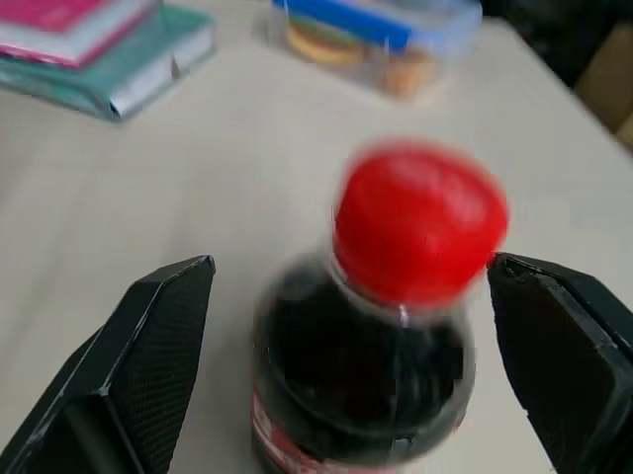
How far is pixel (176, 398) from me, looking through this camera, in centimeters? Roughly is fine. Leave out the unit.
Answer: 8
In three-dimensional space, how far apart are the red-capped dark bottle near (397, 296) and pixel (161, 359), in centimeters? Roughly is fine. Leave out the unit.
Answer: 5
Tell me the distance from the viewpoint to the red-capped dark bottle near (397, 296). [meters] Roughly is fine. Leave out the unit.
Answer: 0.08
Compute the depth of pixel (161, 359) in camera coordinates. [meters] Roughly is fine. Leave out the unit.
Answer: 0.07
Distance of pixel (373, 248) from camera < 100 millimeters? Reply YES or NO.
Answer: YES
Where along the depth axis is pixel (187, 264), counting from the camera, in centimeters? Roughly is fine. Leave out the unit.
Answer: 9
